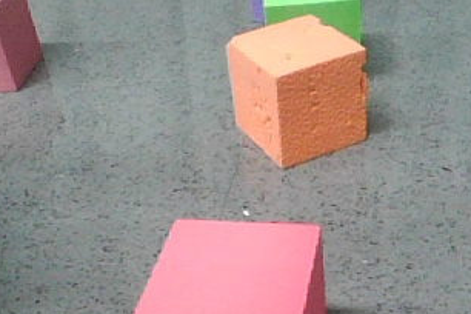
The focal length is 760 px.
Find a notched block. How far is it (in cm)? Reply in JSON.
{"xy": [297, 74], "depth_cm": 41.4}
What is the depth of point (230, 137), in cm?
47.8
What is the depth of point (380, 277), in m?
0.369
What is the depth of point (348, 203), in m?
0.416
